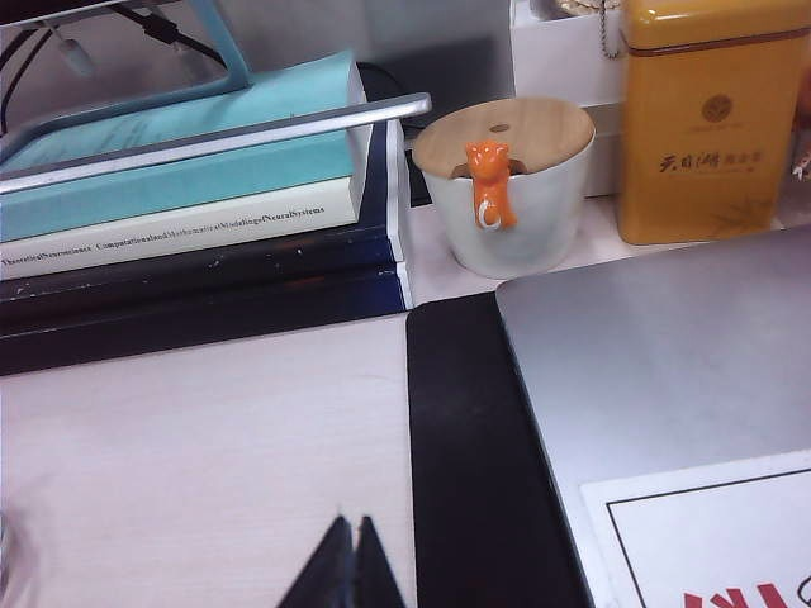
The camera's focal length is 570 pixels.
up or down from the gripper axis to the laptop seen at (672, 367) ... down
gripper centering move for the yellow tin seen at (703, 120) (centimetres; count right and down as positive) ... +15.8, -0.3
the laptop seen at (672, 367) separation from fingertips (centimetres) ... 19.4
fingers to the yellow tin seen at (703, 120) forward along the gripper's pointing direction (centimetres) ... 25.3
